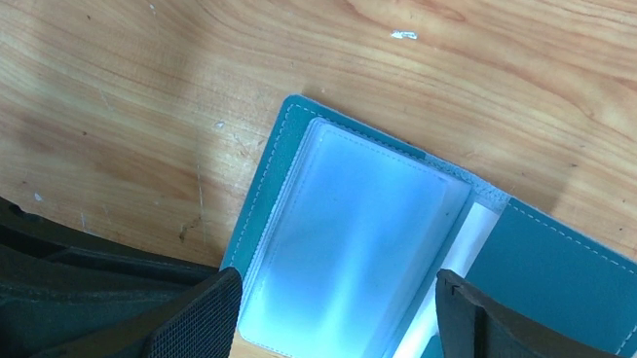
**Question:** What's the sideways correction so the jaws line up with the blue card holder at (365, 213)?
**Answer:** 0.01 m right

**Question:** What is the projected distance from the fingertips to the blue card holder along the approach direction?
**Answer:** 0.02 m

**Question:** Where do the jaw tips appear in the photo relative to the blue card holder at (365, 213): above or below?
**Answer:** below

